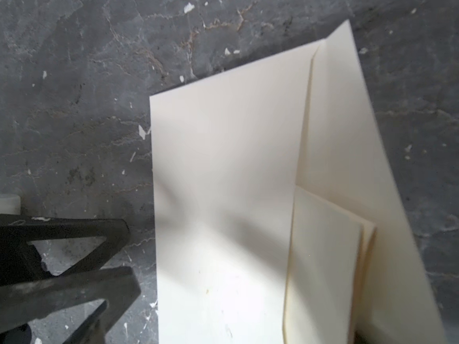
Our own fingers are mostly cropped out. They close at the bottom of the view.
Input: How much left-right adjustment before the fingers are lined up with the envelope seen at (x=289, y=262)?
Output: 1.5 inches to the right
